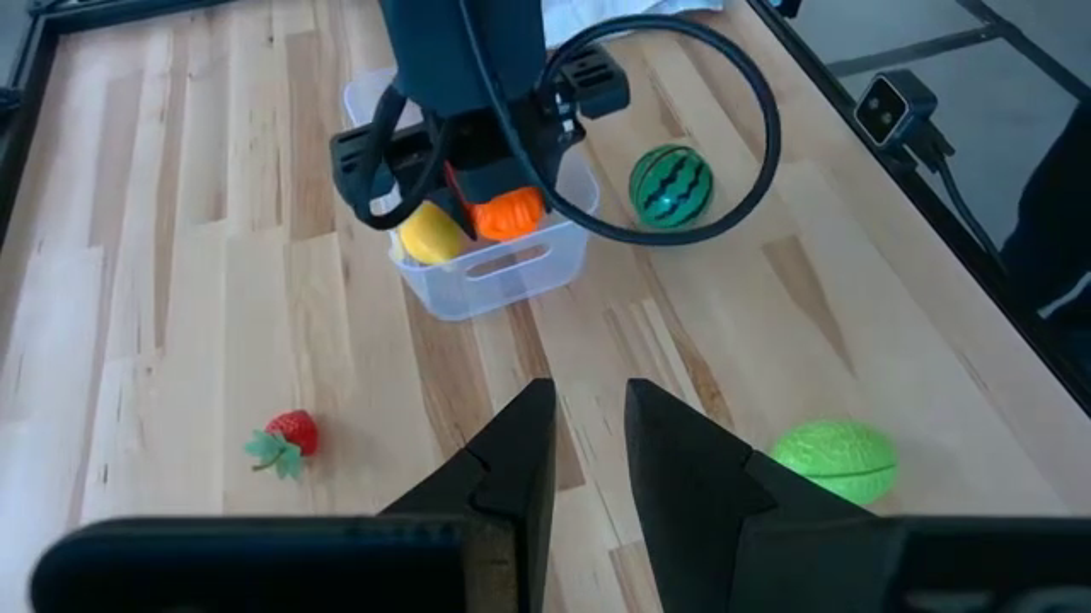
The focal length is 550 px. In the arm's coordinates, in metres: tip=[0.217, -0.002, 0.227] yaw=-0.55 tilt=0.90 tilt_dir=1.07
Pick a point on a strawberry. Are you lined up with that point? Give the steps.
Strawberry: pixel (285, 436)
Going straight down, the gripper lands at: (595, 567)
Error right in the picture: about -0.186 m
Error up in the picture: about 0.069 m
Picture right, in the arm's axes = (cos(yaw), sin(yaw)) = (cos(-0.55), sin(-0.55)) = (0.853, -0.523)
Picture up, in the arm's axes = (-sin(yaw), cos(yaw)) = (0.523, 0.853)
Move = error right * picture right + error up * picture up = -0.186 * (0.853, -0.523) + 0.069 * (0.523, 0.853) = (-0.123, 0.156) m
Goal = tip + move = (0.217, -0.002) + (-0.123, 0.156) = (0.094, 0.154) m
Distance to move = sqrt((-0.123)^2 + 0.156^2) = 0.199 m
Lined up (within 0.02 m)? 0.199 >= 0.02, so no
